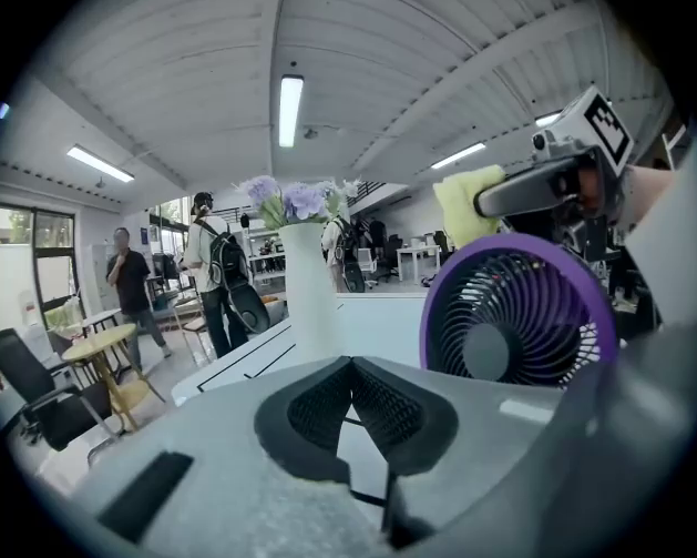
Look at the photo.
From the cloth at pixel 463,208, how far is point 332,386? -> 0.17 m.
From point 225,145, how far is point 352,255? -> 2.64 m.
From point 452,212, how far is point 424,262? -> 4.26 m.
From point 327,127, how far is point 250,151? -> 1.34 m.
